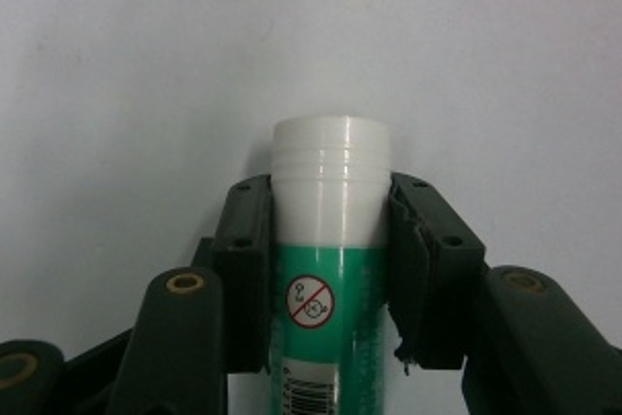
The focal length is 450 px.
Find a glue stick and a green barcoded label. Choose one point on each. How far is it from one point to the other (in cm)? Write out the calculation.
Glue stick: pixel (331, 151), depth ≈ 8.4 cm
Green barcoded label: pixel (325, 346), depth ≈ 8.0 cm
Offset across the image ≈ 3.5 cm
Depth offset = 8.4 − 8.0 = 0.4 cm
Total distance = √(offset across the image² + depth offset²) = √(3.5² + 0.4²) = 3.5 cm
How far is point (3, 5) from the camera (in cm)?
11.5
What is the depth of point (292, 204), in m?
0.086
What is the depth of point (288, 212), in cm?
8.6
